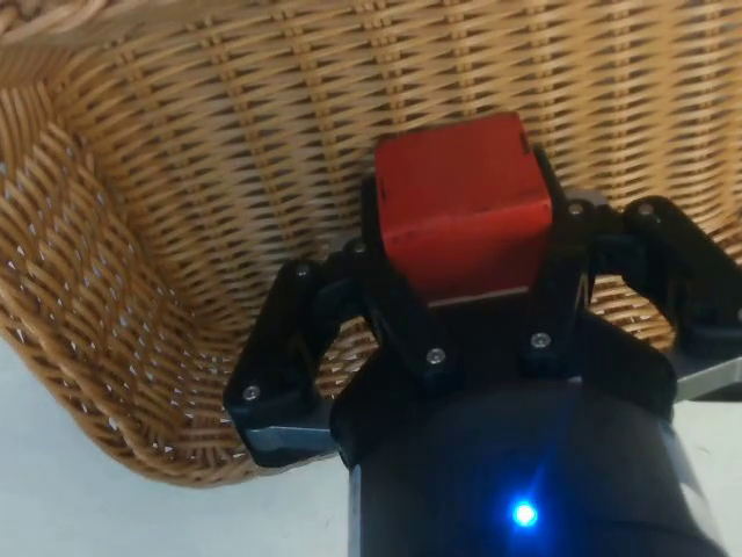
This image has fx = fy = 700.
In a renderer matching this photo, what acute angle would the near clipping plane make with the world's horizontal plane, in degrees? 42
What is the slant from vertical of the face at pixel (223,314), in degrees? 86
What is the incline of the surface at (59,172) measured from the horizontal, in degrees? 73
